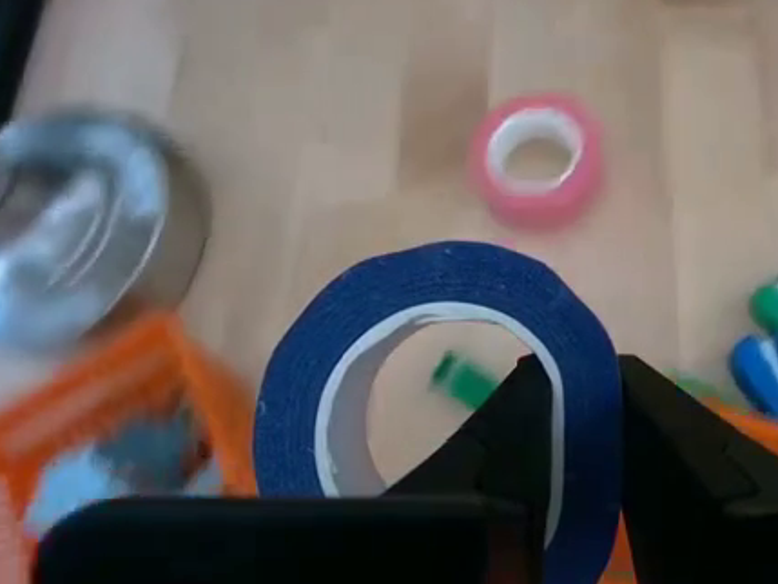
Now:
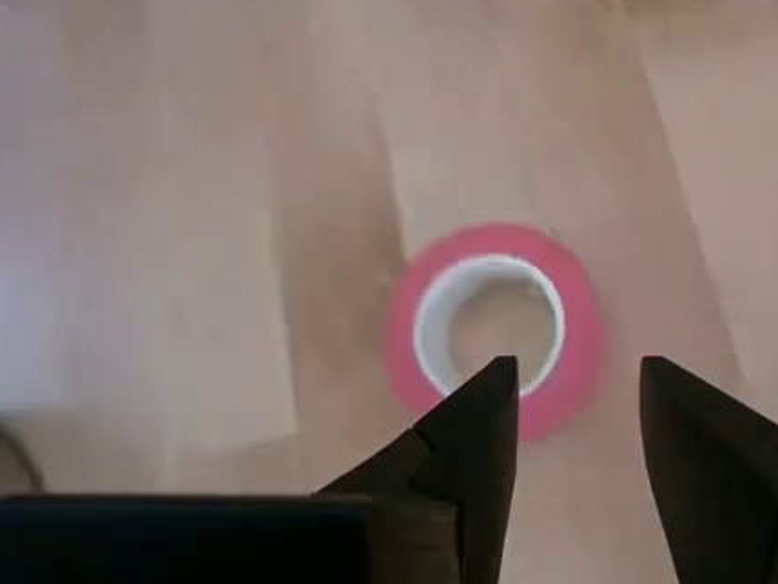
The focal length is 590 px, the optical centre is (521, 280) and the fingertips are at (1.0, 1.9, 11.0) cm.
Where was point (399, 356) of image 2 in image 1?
[475, 160]
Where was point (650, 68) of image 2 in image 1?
[668, 39]
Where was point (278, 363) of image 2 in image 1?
[389, 152]
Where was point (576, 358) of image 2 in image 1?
[583, 179]
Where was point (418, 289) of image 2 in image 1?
[494, 124]
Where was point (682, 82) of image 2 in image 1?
[685, 52]
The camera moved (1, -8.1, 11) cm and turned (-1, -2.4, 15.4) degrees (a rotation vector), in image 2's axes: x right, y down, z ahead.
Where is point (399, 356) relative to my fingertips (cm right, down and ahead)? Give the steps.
Same point in image 1: (475, 160)
Lens distortion: small
Without the rotation = (475, 160) rotated by (1, 2.4, -15.4) degrees = (468, 163)
Shift in y = 163 − 356 = -193 px
Pixels from centre = 163 − 280 = -117 px
Depth = (focal length × move down − pixels from centre × move ahead) / shift = (590 × (-8.1) − (-117) × 11) / (-193) = (-4779 − (-1287)) / (-193) = -3492 / (-193) = 18.1 cm
Right of the camera = (x − centre x) × depth / focal length = (399 − 521) × 18.1 / 590 = -3.7 cm
Down from the camera = (y − centre y) × depth / focal length = (356 − 280) × 18.1 / 590 = 2.3 cm
Offset = (right, down, depth) − fingertips = (-3.7, 2.3, 18.1) − (1.0, 1.9, 11.0) = (-4.7, 0.4, 7.1) cm
Between the fingers? no
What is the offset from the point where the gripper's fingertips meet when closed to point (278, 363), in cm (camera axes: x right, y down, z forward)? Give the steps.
Same point in image 1: (389, 152)
Lens distortion: small
Without the rotation = (389, 152) rotated by (1, 2.4, -15.4) degrees = (384, 179)
Shift in y = 179 − 363 = -184 px
Pixels from centre = 179 − 280 = -101 px
Depth = (focal length × move down − pixels from centre × move ahead) / shift = (590 × (-8.1) − (-101) × 11) / (-184) = (-4779 − (-1111)) / (-184) = -3668 / (-184) = 19.9 cm
Right of the camera = (x − centre x) × depth / focal length = (278 − 521) × 19.9 / 590 = -8.2 cm
Down from the camera = (y − centre y) × depth / focal length = (363 − 280) × 19.9 / 590 = 2.8 cm
Offset = (right, down, depth) − fingertips = (-8.2, 2.8, 19.9) − (1.0, 1.9, 11.0) = (-9.2, 0.9, 8.9) cm
Between the fingers? no
